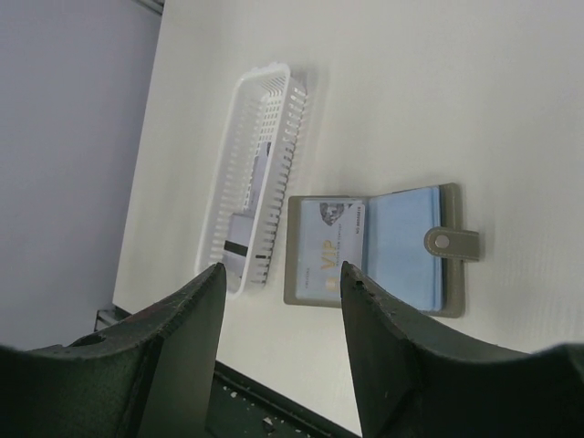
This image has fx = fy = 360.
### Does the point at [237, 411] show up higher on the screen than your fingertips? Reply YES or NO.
NO.

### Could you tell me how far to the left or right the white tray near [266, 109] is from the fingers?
My estimate is 28 mm to the left.

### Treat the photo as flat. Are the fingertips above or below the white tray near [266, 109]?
The fingertips appear below the white tray near [266, 109] in the photo.

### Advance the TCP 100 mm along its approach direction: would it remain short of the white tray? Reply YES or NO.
YES

